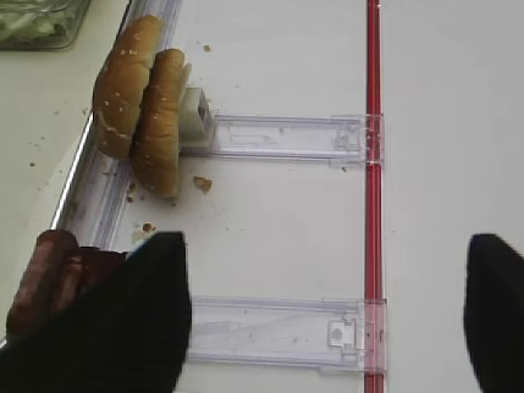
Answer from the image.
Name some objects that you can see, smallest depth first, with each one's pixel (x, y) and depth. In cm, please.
- brown sausage: [31, 305]; 26.7 cm
- brown sausage: [66, 291]; 28.4 cm
- bread bun: [120, 86]; 31.6 cm
- clear plastic rail: [348, 336]; 32.7 cm
- bread bun: [155, 147]; 32.8 cm
- clear plastic rail: [338, 140]; 40.6 cm

